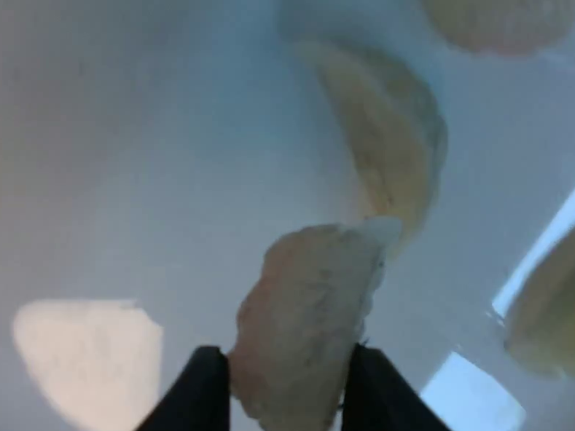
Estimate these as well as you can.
Estimate depth: the pale dumpling @ (307, 313). Give it in inches.
=> I'd say 4.1 inches.
Which one is closer up, the spot at pixel (524, 314) or the spot at pixel (33, 38)?
=> The spot at pixel (33, 38) is closer to the camera.
i need the depth for the spot at pixel (259, 17)
Give it in inches.
=> I'd say 6.4 inches.
Which is nearest the camera out of the spot at pixel (221, 382) and the spot at pixel (538, 97)?
=> I'd say the spot at pixel (221, 382).
Any idea how far the pale dumpling @ (307, 313) is from the spot at pixel (221, 382) (inches)?
=> Looks like 0.7 inches.
